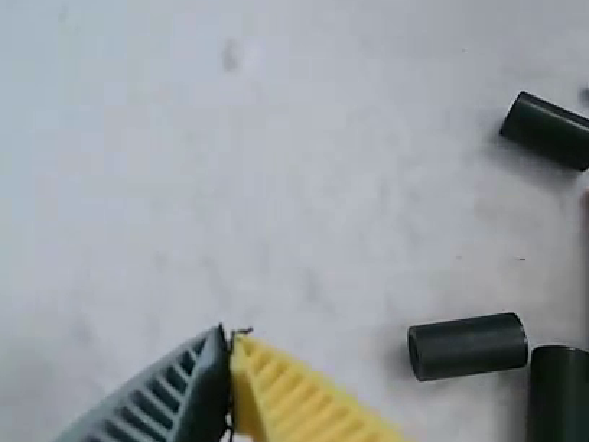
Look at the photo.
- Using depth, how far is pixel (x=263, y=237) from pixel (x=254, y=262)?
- 1.0 centimetres
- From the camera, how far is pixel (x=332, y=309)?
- 22.7 centimetres
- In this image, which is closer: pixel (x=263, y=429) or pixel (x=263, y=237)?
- pixel (x=263, y=429)
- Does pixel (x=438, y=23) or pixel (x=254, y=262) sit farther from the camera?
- pixel (x=438, y=23)
